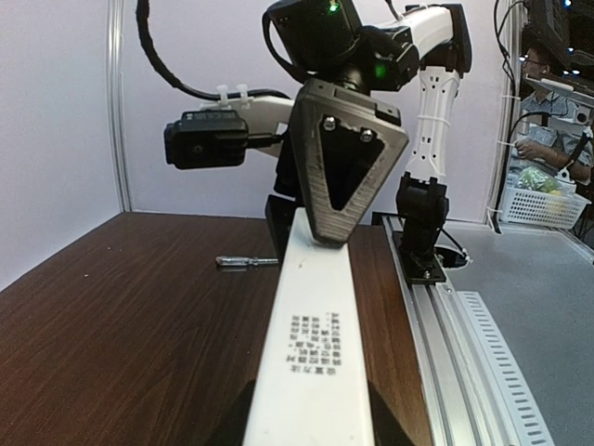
Q1. Can you see whether the remote control at (316, 344) or the counter at (121, 316) is farther from the camera?
(A) the remote control (B) the counter
A1. B

Q2. Can you see whether the spot at (95, 142) or the screwdriver at (245, 263) is farther from the camera?
(A) the spot at (95, 142) (B) the screwdriver at (245, 263)
A2. A

Q3. Can you see whether the spot at (89, 82) or the spot at (176, 342) is farther from the camera?
(A) the spot at (176, 342) (B) the spot at (89, 82)
A3. B

Q4. Can you see whether the spot at (379, 36) or the spot at (275, 374) is farther from the camera?
(A) the spot at (379, 36) (B) the spot at (275, 374)
A4. A

Q5. Can you see whether the spot at (548, 343) or the spot at (249, 278) is farther from the camera?
(A) the spot at (548, 343) (B) the spot at (249, 278)
A5. B

Q6. what's the real distance the screwdriver at (245, 263) to the remote control at (316, 344)
(A) 0.45 m (B) 0.24 m
A6. A

Q7. Judging from the image, how far is the counter at (121, 316) from the spot at (89, 82)?
(A) 0.64 m (B) 0.35 m
A7. A

Q8. Please determine how far apart the spot at (249, 278) and the spot at (275, 374) are.
(A) 0.43 m (B) 0.23 m
A8. A

